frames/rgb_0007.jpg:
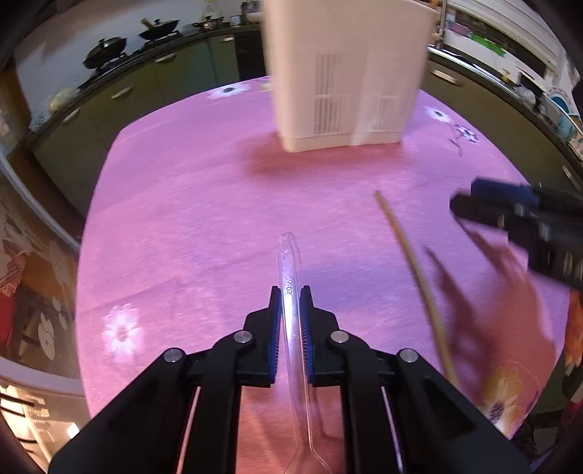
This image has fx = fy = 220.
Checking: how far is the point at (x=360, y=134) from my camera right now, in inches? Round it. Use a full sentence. The z-distance from the camera to the point at (x=360, y=134) is 8 in.
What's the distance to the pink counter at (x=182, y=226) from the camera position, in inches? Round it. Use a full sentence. The pink counter at (x=182, y=226) appears at a camera distance of 6 in.
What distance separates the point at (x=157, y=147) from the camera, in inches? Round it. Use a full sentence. The camera depth at the point at (x=157, y=147) is 9 in.
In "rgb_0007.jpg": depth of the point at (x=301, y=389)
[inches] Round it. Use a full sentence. Looking through the camera, the point at (x=301, y=389) is about 4 in away.
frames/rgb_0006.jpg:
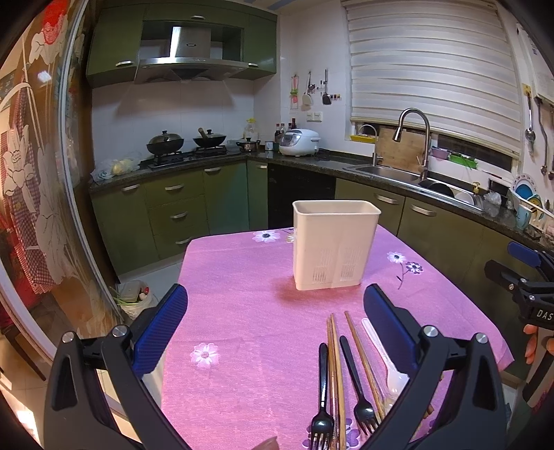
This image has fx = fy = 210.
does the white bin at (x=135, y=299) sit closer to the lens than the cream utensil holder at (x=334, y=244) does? Nope.
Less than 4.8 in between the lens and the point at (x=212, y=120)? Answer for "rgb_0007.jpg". Nope.
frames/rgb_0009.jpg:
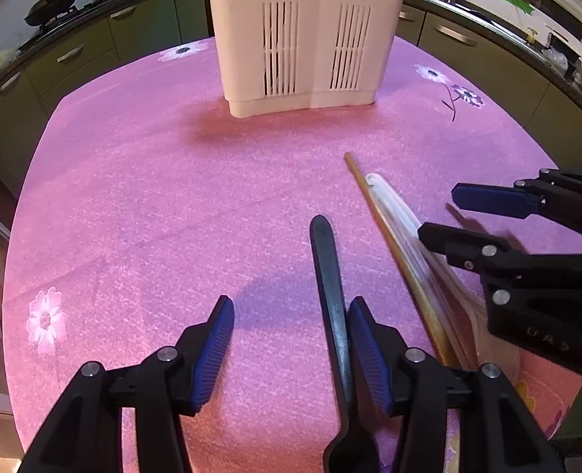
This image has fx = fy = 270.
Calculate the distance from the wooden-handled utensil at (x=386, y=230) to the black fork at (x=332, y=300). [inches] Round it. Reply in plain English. Straight-line distance, the wooden-handled utensil at (x=386, y=230) to the black fork at (x=332, y=300): 2 in.
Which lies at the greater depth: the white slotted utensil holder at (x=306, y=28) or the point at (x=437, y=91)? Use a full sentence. Between the white slotted utensil holder at (x=306, y=28) and the point at (x=437, y=91), the one lying at greater depth is the point at (x=437, y=91).
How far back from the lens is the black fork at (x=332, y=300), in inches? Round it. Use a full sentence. The camera is separated from the black fork at (x=332, y=300) by 5 in.
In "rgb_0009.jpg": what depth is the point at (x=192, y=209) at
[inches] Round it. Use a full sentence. The point at (x=192, y=209) appears at a camera distance of 6 in.
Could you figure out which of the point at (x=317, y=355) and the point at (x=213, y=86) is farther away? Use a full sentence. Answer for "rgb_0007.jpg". From the camera's viewpoint, the farther of the point at (x=317, y=355) and the point at (x=213, y=86) is the point at (x=213, y=86).
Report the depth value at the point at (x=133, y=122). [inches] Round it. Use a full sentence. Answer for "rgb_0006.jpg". The point at (x=133, y=122) appears at a camera distance of 56 in.
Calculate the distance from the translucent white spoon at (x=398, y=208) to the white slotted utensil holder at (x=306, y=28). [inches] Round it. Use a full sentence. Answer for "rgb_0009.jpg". A string stretched from the translucent white spoon at (x=398, y=208) to the white slotted utensil holder at (x=306, y=28) would measure 5 in.
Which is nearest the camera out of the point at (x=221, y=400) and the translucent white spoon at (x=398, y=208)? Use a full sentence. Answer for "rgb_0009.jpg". Between the translucent white spoon at (x=398, y=208) and the point at (x=221, y=400), the nearer to the camera turns out to be the point at (x=221, y=400).
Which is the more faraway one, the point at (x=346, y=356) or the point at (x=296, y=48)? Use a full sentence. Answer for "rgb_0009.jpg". Ranking the point at (x=346, y=356) and the point at (x=296, y=48) by depth, the farther comes out as the point at (x=296, y=48).
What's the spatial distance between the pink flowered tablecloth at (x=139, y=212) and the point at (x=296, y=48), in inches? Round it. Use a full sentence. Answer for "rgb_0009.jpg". The segment joining the pink flowered tablecloth at (x=139, y=212) and the point at (x=296, y=48) has a length of 6 in.
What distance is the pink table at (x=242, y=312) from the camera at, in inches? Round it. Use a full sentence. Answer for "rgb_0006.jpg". The photo places the pink table at (x=242, y=312) at a depth of 13 in.
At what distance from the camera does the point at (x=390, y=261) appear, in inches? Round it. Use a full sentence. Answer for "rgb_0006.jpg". The z-distance from the camera to the point at (x=390, y=261) is 18 in.
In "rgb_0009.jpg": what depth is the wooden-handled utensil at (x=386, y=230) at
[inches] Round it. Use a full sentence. The wooden-handled utensil at (x=386, y=230) sits 6 in from the camera.
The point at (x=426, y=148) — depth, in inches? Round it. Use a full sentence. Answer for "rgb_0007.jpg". The distance from the camera to the point at (x=426, y=148) is 8 in.
